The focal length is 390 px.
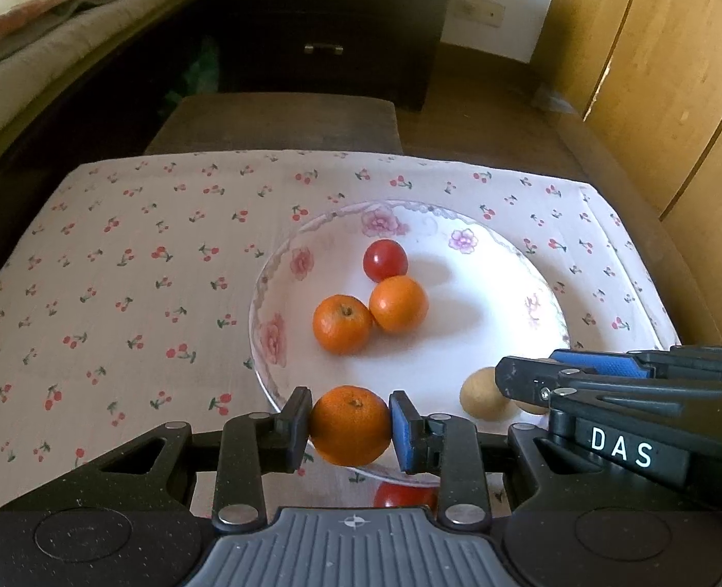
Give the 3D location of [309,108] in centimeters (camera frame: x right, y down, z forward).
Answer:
(-6.0, -21.8, 41.4)

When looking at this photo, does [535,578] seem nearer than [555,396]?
Yes

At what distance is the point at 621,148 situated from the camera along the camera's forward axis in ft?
2.449

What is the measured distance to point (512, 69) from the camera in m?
1.140

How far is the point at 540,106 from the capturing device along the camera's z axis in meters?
1.113

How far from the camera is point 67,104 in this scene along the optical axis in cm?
30.4

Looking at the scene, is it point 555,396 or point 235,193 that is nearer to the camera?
point 555,396

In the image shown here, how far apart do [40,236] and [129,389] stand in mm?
189

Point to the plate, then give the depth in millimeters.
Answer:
(273,293), 212 millimeters

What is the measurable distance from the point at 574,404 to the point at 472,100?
1.203 meters

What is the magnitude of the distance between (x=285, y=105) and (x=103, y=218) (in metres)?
0.250

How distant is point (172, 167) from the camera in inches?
12.28

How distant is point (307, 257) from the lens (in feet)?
0.775

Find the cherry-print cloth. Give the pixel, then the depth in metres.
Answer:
(98, 283), 0.229 metres

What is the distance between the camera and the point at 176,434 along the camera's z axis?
0.086m

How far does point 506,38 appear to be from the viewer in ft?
3.516

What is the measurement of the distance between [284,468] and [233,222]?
0.221m

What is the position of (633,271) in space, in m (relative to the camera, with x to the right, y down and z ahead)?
(0.256, -0.024, 0.296)

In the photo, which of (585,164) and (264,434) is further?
(585,164)
